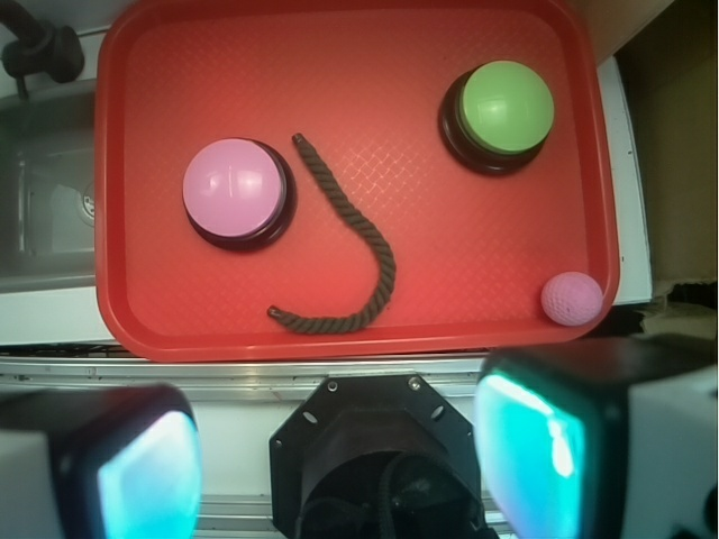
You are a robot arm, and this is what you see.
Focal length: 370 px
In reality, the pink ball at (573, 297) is 4 cm wide.
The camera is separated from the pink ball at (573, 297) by 26 cm.
